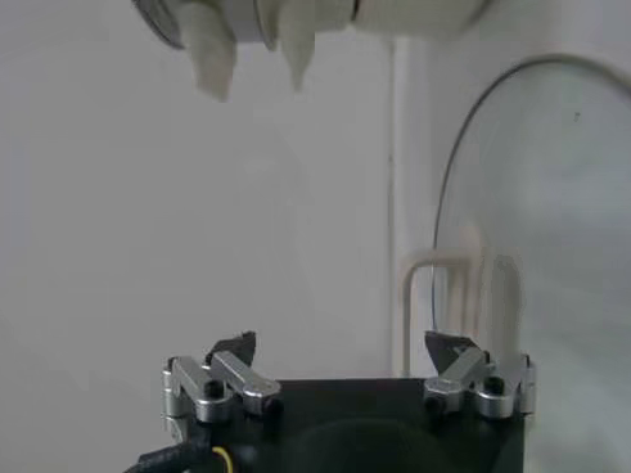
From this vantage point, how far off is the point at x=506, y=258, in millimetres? 253 mm
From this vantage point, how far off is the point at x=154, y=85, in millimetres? 572 mm
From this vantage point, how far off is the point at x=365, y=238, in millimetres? 601 mm
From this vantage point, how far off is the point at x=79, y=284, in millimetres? 603 mm
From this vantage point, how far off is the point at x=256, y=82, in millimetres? 574 mm
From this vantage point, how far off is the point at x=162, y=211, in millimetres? 593 mm
